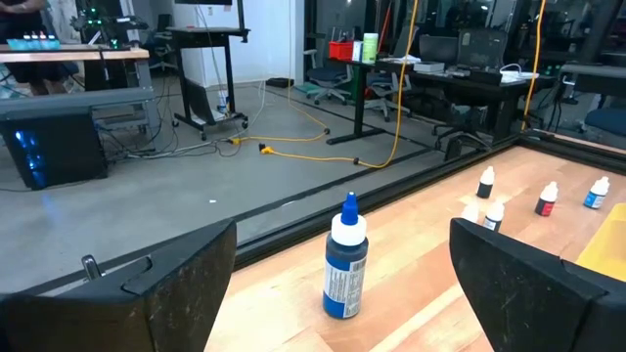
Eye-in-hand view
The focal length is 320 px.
Query: What would you say the width of the blue-capped bottle near 346,241 is?
Result: About 3.2 cm, judging by the image.
